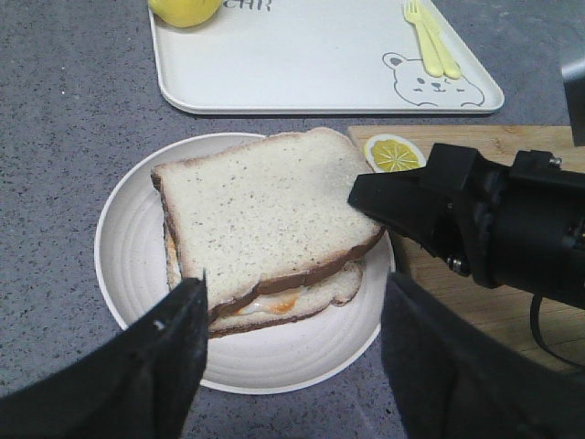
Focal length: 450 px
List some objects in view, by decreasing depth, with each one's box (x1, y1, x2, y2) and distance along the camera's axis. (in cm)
1. yellow knife: [420, 5, 462, 80]; 52.9 cm
2. yellow fork: [404, 0, 443, 77]; 52.5 cm
3. white rectangular tray: [150, 0, 504, 114]; 46.5 cm
4. wooden cutting board: [348, 125, 585, 372]; 32.2 cm
5. white round plate: [94, 134, 394, 394]; 29.2 cm

